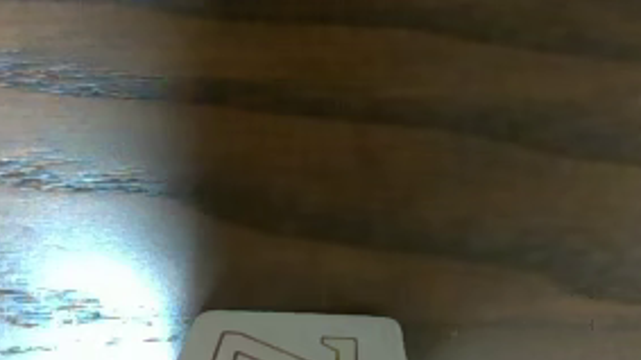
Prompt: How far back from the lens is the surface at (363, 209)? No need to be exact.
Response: 0.10 metres.

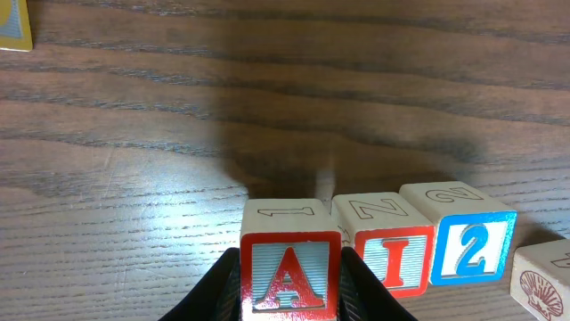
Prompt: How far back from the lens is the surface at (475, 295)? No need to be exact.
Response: 0.15 metres.

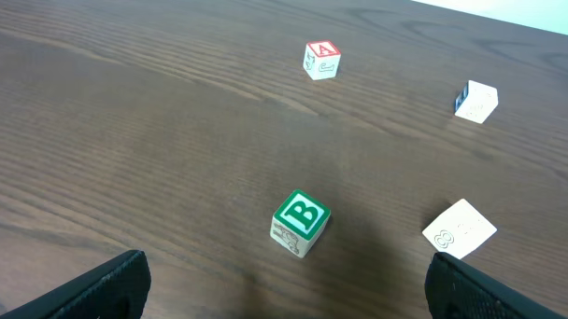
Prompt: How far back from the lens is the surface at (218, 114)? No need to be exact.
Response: 0.30 metres.

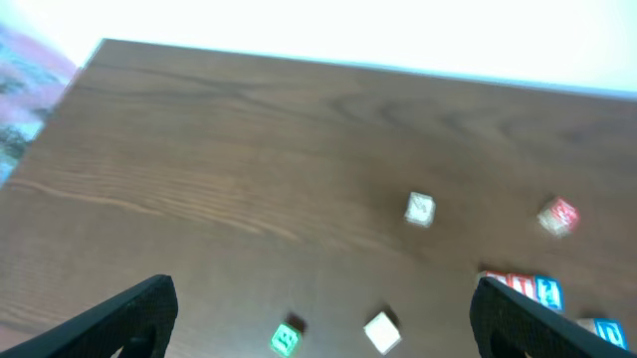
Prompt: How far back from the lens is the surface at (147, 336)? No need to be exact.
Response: 0.08 metres.

